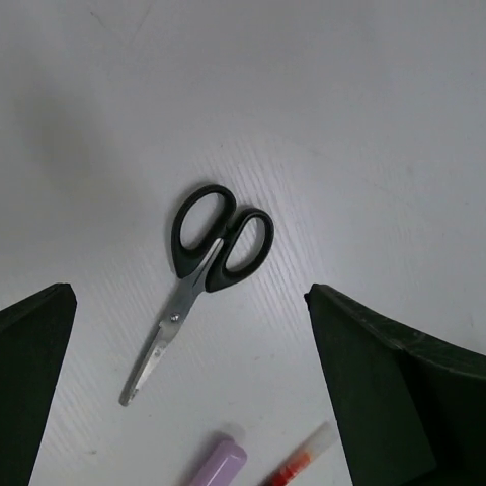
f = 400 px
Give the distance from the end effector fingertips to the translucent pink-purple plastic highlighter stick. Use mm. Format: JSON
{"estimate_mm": 192}
